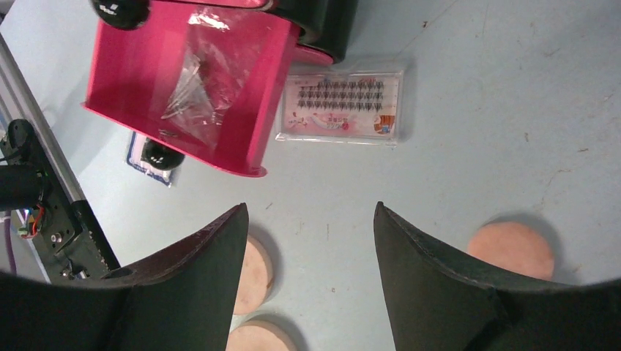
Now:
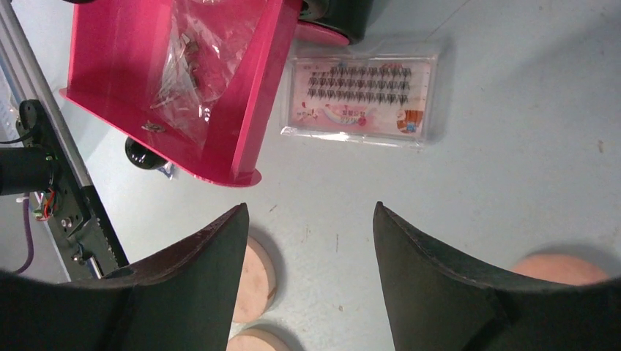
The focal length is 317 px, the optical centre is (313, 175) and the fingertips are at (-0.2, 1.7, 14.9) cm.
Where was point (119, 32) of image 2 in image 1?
[135, 54]
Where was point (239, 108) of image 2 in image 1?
[247, 114]
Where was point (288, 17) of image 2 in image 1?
[290, 41]
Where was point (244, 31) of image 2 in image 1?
[251, 53]
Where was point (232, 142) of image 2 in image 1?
[242, 142]
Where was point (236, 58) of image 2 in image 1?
[244, 74]
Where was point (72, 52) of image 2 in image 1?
[93, 69]
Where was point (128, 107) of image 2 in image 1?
[141, 117]
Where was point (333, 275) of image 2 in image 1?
[325, 261]
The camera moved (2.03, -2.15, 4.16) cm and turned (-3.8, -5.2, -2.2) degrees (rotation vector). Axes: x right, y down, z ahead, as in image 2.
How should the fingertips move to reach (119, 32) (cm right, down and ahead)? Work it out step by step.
Same point in image 1: (135, 54)
Lens distortion: small
Corrected for the turn = (135, 54) rotated by (3.8, 5.2, 2.2) degrees = (172, 29)
Disparity in x = 172 - 119 = 53 px
Pixels from centre = 172 - 313 = -141 px
Depth = (focal length * move right - pixels from centre * move ahead) / disparity = (317 * 2.03 - (-141) * 4.16) / 53 = (643.51 - (-586.56)) / 53 = 1230.07 / 53 = 23.2 cm
Right of the camera ~ -14.4 cm
Down from the camera ~ -10.6 cm
Offset = (right, down, depth) - fingertips = (-14.4, -10.6, 23.2) - (-0.2, 1.7, 14.9) = (-14.2, -12.3, 8.3) cm
Between the fingers? no
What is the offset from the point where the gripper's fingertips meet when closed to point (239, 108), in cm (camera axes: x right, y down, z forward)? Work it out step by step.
Same point in image 1: (247, 114)
Lens distortion: small
Corrected for the turn = (247, 114) rotated by (3.8, 5.2, 2.2) degrees = (279, 91)
Disparity in x = 279 - 239 = 40 px
Pixels from centre = 279 - 313 = -34 px
Depth = (focal length * move right - pixels from centre * move ahead) / disparity = (317 * 2.03 - (-34) * 4.16) / 40 = (643.51 - (-141.44)) / 40 = 784.95 / 40 = 19.6 cm
Right of the camera = (x - centre x) * depth / focal length = (239 - 313) * 19.6 / 317 = -4.6 cm
Down from the camera = (y - centre y) * depth / focal length = (108 - 175) * 19.6 / 317 = -4.1 cm
Offset = (right, down, depth) - fingertips = (-4.6, -4.1, 19.6) - (-0.2, 1.7, 14.9) = (-4.4, -5.8, 4.7) cm
Between the fingers? no
